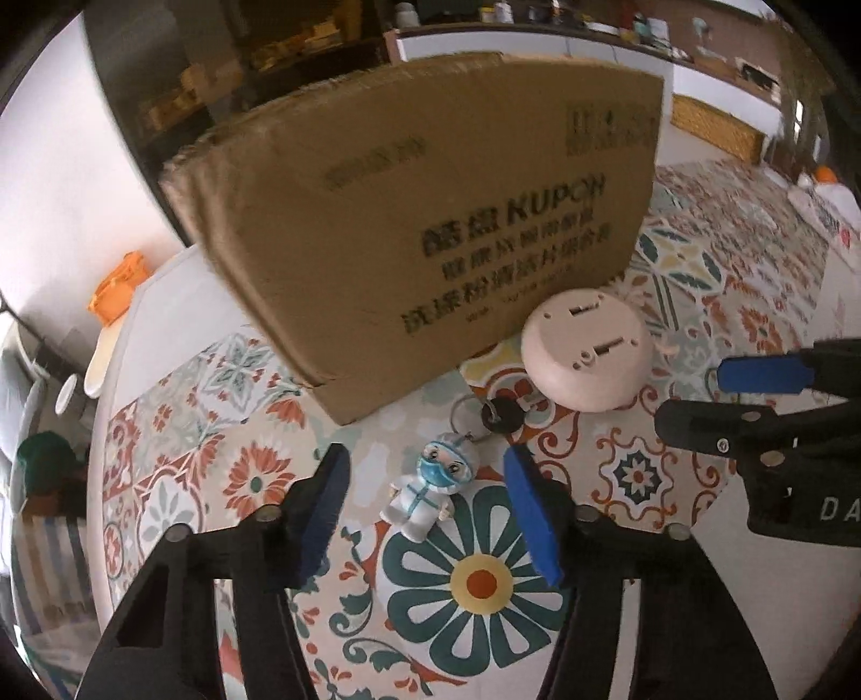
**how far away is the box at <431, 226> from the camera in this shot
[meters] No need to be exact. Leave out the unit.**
0.11

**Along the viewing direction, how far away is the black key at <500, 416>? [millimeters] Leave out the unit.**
163

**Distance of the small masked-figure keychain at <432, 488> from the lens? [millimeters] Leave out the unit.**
133

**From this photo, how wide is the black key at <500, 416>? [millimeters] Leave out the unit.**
23

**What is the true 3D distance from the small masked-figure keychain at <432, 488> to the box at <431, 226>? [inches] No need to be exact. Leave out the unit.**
4

